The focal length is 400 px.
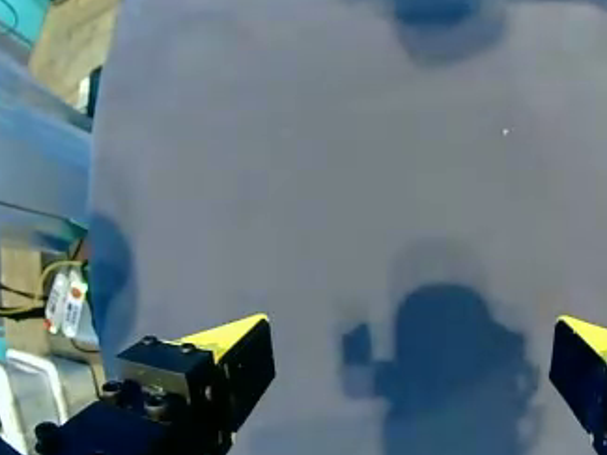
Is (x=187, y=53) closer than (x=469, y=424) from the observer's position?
No

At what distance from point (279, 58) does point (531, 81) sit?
0.211 meters

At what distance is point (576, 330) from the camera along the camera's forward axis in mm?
84

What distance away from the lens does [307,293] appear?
0.940ft

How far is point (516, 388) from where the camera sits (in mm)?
230

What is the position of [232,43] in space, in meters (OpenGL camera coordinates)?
(-0.075, 0.167, -0.338)

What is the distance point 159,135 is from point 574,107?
14.18 inches

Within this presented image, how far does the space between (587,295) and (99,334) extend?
1.419ft

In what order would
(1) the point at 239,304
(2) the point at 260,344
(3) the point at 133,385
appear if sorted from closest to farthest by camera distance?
(3) the point at 133,385 → (2) the point at 260,344 → (1) the point at 239,304

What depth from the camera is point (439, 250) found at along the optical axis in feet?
0.845

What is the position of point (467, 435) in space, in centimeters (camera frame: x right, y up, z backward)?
(10.6, -15.5, -23.7)

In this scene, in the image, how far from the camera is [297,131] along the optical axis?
303mm

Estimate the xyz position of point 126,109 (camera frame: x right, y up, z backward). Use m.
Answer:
(-0.195, 0.115, -0.375)

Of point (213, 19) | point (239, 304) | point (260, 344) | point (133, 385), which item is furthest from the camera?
point (213, 19)

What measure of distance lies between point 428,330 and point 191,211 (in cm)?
21.2

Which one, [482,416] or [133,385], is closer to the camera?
[133,385]

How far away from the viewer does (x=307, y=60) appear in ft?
1.013

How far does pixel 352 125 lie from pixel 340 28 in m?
0.092

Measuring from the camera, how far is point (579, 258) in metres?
0.222

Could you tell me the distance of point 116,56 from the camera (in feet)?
1.298

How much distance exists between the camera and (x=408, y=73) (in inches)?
10.95

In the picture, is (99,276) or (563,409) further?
(99,276)

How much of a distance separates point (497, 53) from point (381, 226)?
0.539 feet
